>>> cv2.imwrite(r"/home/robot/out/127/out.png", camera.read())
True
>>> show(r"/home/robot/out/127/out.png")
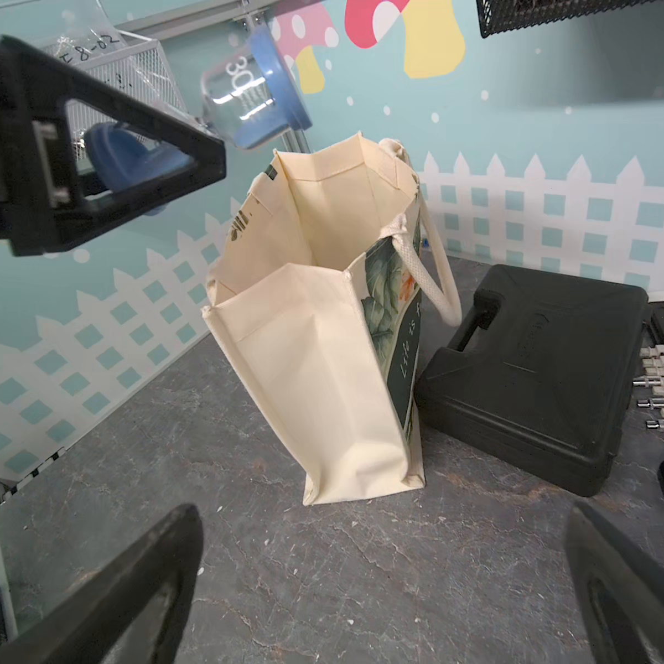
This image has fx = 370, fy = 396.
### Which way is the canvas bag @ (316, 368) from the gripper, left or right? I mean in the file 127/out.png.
Left

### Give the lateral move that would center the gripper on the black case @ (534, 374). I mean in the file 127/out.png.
15.0 cm right

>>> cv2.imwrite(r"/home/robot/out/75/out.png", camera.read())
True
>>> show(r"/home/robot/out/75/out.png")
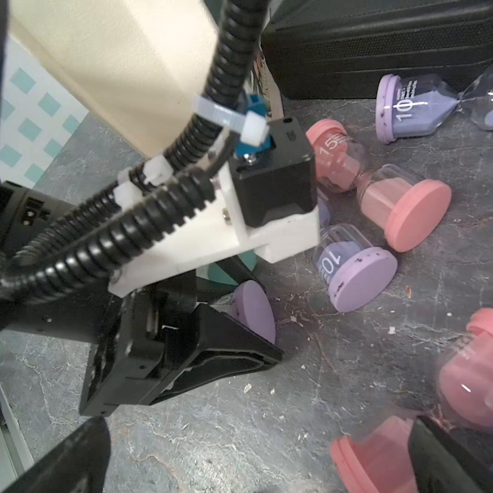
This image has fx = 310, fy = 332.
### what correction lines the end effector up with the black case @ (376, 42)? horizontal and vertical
8.2 cm right, 12.4 cm up

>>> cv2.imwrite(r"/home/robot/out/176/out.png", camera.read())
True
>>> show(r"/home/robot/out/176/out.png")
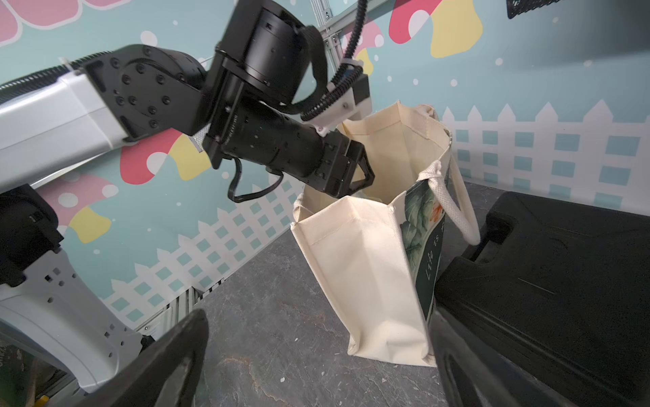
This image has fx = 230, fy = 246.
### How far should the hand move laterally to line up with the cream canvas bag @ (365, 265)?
5.3 cm right

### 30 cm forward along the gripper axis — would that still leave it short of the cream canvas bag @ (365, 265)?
No

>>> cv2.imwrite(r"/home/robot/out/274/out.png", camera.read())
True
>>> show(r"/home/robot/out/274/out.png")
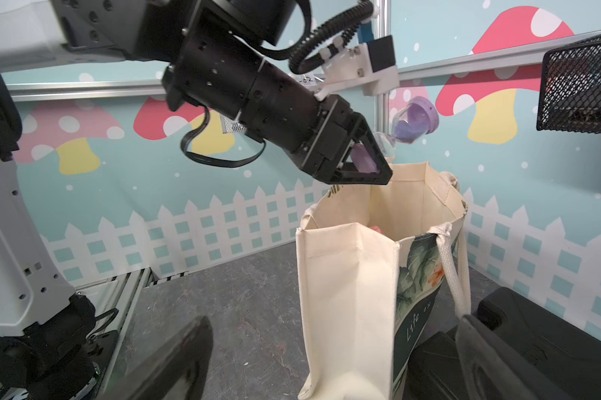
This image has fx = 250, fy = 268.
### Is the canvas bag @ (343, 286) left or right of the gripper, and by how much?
0.7 cm right

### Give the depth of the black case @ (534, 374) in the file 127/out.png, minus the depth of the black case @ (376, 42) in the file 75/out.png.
15.2 cm

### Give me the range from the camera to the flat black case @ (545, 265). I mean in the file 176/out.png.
~28.7 cm

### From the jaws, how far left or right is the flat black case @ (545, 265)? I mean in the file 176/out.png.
28.4 cm right

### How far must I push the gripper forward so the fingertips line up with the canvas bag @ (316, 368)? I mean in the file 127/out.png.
~19.9 cm

